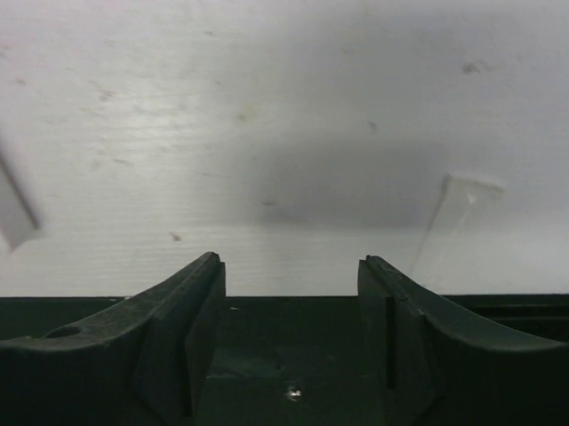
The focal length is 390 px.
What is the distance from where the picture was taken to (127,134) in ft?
0.549

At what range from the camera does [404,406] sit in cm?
9.6

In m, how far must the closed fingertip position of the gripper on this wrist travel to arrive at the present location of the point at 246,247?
0.050

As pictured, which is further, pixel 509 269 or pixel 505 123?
pixel 509 269

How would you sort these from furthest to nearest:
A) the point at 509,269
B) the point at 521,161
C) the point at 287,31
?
the point at 509,269 → the point at 521,161 → the point at 287,31

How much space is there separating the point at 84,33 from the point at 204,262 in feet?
0.326

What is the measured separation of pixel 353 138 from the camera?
16.6cm

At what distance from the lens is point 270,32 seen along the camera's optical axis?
0.482 ft

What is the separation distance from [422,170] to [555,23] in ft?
0.243

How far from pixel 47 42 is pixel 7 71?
2.2cm

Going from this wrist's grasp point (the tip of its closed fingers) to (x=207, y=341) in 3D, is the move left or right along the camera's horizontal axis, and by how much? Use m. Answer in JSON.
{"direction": "left", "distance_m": 0.029}

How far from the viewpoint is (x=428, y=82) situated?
15.4 cm

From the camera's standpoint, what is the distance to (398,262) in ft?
0.647

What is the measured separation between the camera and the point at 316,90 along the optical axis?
157 millimetres

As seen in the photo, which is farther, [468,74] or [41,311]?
[41,311]

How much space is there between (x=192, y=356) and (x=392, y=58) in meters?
0.129

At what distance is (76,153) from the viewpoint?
17.2cm

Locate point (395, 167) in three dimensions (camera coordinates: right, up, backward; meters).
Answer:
(0.050, 0.021, -0.172)

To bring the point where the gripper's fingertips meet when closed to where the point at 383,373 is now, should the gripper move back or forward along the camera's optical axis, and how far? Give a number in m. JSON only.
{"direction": "back", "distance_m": 0.032}

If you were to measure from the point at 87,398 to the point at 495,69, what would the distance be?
0.170 meters

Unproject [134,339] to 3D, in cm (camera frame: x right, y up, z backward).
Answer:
(-2.8, -2.4, -7.3)

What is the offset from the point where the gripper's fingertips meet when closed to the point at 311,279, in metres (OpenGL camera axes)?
(0.012, -0.017, -0.054)

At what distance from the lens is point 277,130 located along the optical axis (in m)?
0.165

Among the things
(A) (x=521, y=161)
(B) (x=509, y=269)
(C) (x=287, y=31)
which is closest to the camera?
(C) (x=287, y=31)

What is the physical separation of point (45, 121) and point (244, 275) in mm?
114

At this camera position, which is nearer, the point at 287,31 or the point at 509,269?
the point at 287,31

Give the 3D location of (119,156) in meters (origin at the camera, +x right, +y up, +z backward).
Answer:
(-0.073, 0.025, -0.172)
